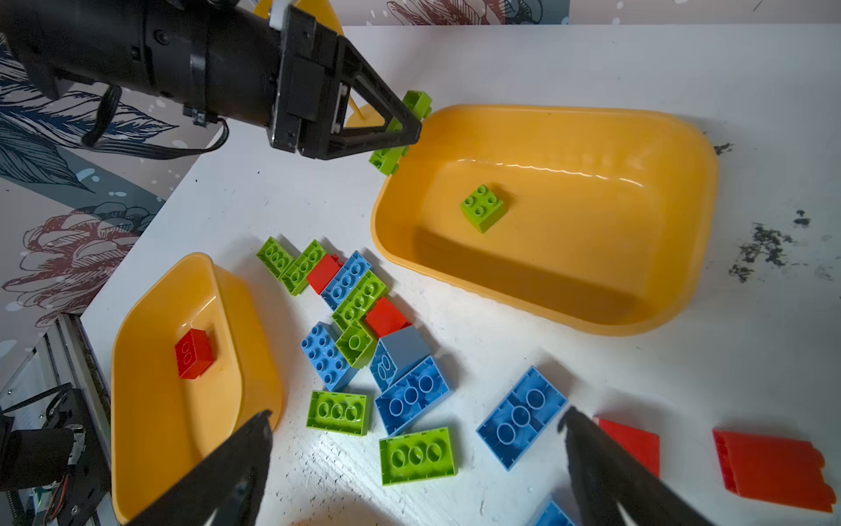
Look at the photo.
- Does 3.8 cm of forward motion overshoot the blue brick seen at (532, 404), in terms of where the gripper's fingertips end up? True or false?
= false
- If you compare how far the blue lego seen at (334, 369) and the green lego seen at (416, 457) are from the gripper's fingertips, which one is farther?
= blue lego
- If the robot picked up the blue brick seen at (532, 404), which horizontal direction would it need to carry it to reach the blue lego seen at (334, 369)?
= left
